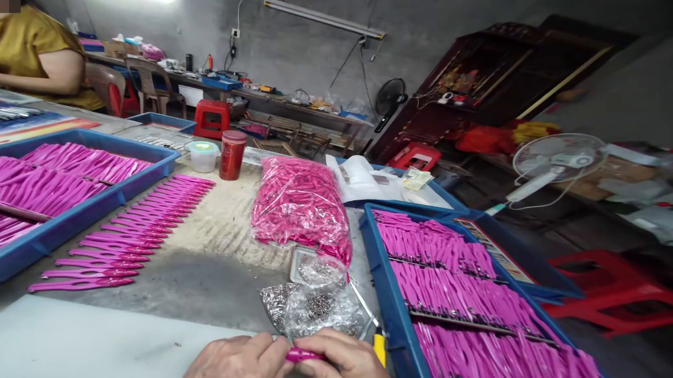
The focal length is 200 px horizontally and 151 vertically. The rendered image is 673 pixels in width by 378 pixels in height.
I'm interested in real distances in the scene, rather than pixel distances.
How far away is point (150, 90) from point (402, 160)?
295.1 centimetres

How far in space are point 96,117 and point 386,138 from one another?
9.022 ft

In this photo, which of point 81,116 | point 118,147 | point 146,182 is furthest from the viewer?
point 81,116

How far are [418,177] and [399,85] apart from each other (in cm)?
159.1

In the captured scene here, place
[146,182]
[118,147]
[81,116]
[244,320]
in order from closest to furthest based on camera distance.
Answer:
[244,320] < [146,182] < [118,147] < [81,116]

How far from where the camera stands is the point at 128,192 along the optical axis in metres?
0.33

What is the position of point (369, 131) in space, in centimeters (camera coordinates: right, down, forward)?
(43.4, -108.5, 302.7)

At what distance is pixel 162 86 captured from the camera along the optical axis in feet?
5.27

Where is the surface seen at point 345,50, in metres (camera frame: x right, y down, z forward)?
(0.076, -1.884, 2.088)

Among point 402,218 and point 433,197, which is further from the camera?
point 433,197

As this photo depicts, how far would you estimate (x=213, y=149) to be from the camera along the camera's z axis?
499 mm

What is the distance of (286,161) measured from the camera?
59.0 centimetres

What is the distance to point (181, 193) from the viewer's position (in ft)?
1.40

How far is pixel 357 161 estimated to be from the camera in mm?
787

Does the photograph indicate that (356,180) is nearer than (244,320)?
No

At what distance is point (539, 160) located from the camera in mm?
1803

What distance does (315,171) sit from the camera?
573 millimetres

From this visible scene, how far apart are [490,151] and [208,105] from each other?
2.79 m

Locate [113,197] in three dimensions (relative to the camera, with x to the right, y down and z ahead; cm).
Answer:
(-43.0, 2.4, 29.8)

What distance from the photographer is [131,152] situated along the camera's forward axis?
45.1 centimetres

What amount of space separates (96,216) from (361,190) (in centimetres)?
62.7

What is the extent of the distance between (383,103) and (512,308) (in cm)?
238.9
